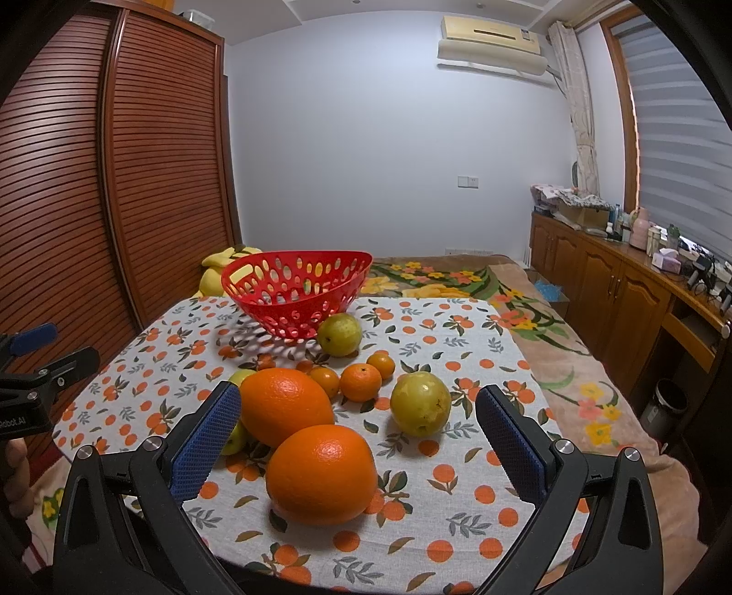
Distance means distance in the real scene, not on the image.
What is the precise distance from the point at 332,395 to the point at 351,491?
6.12 inches

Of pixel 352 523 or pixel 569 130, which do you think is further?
pixel 569 130

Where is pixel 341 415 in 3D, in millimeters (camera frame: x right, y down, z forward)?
(-19, 123, 293)

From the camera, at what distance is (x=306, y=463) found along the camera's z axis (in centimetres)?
16.1

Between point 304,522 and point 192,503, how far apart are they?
0.406 ft

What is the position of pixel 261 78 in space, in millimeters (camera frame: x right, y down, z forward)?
(-817, -1889, 1703)

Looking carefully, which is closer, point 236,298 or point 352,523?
point 352,523

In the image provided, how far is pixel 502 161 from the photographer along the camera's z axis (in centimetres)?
183.4

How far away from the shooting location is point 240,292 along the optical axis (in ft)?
1.484

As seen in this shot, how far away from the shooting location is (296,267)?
54.7 cm

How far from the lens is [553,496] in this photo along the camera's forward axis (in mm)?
44

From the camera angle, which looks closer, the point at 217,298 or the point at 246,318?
the point at 246,318

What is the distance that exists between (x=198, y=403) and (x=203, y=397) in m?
0.011

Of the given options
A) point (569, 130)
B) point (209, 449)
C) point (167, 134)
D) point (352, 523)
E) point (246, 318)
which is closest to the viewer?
point (209, 449)

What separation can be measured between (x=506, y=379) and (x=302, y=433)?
0.269 metres

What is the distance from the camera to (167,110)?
735 mm

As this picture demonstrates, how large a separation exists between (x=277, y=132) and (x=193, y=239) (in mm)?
1418

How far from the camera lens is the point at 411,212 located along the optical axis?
214.9cm

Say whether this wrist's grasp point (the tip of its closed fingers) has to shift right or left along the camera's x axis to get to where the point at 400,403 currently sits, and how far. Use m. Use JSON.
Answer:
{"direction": "right", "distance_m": 0.038}

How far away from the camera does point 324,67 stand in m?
1.637

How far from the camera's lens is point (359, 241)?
7.597 ft

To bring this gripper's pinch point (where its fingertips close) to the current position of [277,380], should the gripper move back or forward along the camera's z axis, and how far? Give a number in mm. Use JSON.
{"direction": "forward", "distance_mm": 105}

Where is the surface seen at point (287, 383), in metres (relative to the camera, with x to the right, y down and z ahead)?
(-0.062, 0.070, 0.233)

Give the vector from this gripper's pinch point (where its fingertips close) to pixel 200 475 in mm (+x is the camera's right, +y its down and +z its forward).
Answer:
(-53, 20, -61)

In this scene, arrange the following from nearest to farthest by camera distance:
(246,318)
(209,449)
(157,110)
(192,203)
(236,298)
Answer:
1. (209,449)
2. (236,298)
3. (246,318)
4. (157,110)
5. (192,203)

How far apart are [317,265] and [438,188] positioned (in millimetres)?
1823

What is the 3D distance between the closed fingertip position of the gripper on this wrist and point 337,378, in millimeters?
192
